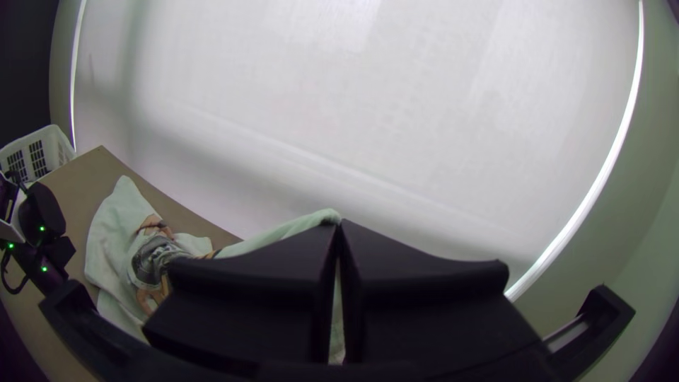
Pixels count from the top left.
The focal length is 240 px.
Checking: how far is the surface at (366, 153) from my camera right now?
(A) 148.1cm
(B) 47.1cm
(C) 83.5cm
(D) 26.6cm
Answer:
B
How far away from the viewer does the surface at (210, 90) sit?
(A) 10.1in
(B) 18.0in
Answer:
B
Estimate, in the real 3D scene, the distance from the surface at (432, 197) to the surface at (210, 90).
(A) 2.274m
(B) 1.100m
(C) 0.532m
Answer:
C
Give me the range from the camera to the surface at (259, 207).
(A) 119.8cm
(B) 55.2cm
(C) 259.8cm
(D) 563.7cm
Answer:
B
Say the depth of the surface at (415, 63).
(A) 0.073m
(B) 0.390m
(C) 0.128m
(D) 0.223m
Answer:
B
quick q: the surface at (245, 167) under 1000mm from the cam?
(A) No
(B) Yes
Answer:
B
